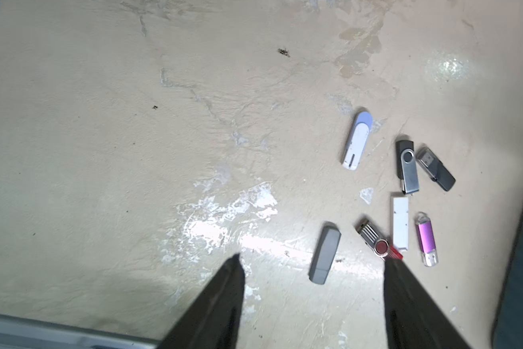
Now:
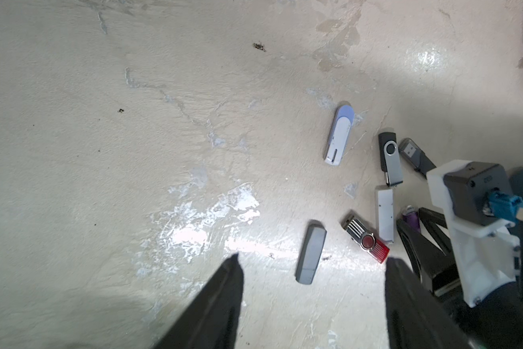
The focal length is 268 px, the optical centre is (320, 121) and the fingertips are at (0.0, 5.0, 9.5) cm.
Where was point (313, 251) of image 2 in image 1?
[327, 252]
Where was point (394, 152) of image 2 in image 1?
[411, 160]
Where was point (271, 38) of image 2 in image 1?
[295, 45]
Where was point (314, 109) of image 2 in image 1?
[333, 114]
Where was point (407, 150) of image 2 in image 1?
[425, 159]
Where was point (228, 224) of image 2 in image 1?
[247, 220]
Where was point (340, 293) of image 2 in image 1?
[352, 296]
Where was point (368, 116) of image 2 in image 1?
[386, 123]
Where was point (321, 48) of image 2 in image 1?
[342, 55]
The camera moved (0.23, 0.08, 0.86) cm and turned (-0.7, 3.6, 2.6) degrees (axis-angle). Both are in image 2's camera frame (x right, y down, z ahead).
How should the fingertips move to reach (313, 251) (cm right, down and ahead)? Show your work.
In image 1: (327, 252)
Lens distortion: small
Without the rotation = (327, 252) rotated by (0.7, -3.6, -2.6) degrees = (316, 248)
Disparity in x = 316 - 313 = 3 px, too small to triangulate
Depth ≈ 26.9 cm
Right of the camera ≈ -0.8 cm
Down from the camera ≈ 12.3 cm
Offset = (right, down, depth) - fingertips = (-0.8, 12.3, 26.9) - (0.0, 5.0, 9.5) = (-0.8, 7.3, 17.4) cm
Is that point where the fingertips would close? no
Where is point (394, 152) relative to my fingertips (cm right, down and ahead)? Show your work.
In image 1: (411, 160)
Lens distortion: small
Without the rotation = (411, 160) rotated by (0.7, -3.6, -2.6) degrees = (394, 152)
Disparity in x = 394 - 394 = 0 px, too small to triangulate
Depth ≈ 28.9 cm
Right of the camera ≈ 7.9 cm
Down from the camera ≈ 3.1 cm
Offset = (right, down, depth) - fingertips = (7.9, 3.1, 28.9) - (0.0, 5.0, 9.5) = (7.9, -1.9, 19.4) cm
Is that point where the fingertips would close? no
